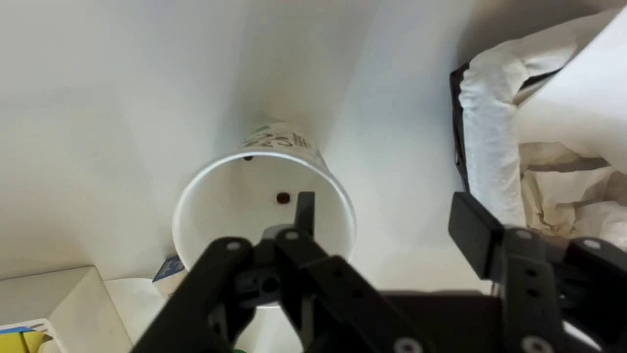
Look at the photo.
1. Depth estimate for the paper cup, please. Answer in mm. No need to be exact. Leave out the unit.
274
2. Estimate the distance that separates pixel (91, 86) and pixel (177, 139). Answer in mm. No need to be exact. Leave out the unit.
68
